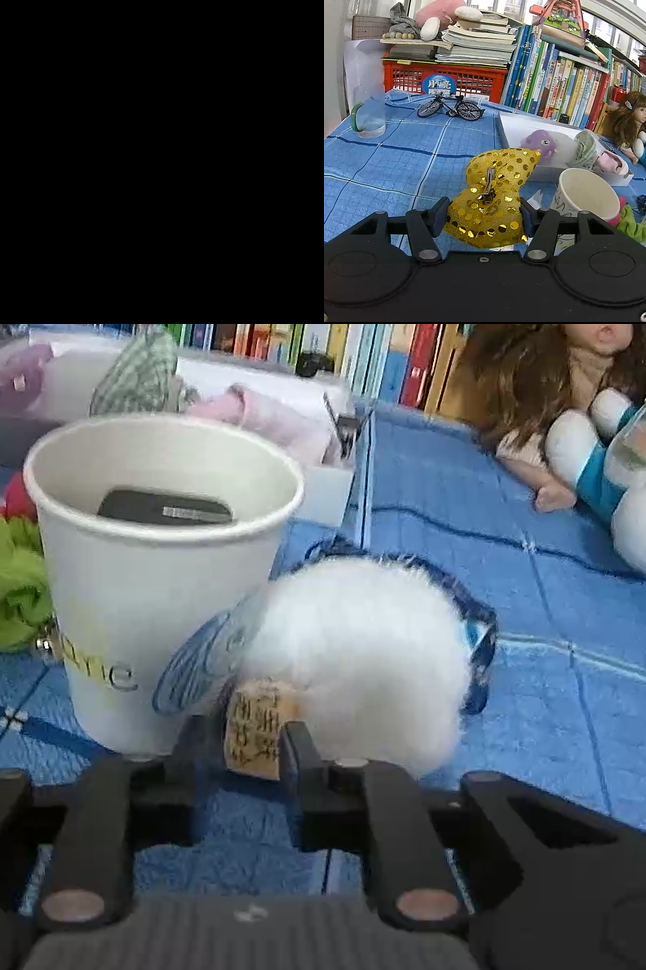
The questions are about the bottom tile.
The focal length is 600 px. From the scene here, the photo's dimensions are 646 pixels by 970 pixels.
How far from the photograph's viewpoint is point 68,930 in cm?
5.3

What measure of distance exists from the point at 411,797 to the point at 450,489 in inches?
14.19

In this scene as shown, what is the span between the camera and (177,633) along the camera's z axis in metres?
0.155

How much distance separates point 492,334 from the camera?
472mm

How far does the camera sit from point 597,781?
0.221 m

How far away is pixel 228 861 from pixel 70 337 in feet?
1.571

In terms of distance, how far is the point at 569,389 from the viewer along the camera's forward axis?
0.447 m

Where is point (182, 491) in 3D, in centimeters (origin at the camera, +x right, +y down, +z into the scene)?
(-4.4, -4.9, 18.5)

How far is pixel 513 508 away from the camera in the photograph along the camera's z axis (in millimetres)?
417

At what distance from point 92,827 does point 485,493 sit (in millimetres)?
406

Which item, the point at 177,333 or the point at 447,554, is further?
the point at 177,333

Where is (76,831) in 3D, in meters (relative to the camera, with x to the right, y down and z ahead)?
(-0.030, 0.024, 0.070)

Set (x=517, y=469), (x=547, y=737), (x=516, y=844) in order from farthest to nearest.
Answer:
1. (x=517, y=469)
2. (x=547, y=737)
3. (x=516, y=844)

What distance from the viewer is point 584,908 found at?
2.25 inches

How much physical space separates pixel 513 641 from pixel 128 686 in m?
0.186

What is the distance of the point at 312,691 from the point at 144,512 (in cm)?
7.3

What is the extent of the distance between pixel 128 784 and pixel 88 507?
0.371ft

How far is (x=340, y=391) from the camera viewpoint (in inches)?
18.86

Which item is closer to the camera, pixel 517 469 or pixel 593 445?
pixel 593 445

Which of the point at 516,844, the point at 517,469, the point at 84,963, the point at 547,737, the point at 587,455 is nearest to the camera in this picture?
the point at 84,963

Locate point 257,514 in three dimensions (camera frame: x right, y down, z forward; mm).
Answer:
(-19, -39, 174)

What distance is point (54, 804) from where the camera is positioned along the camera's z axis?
81 millimetres

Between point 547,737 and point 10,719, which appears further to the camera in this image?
point 547,737
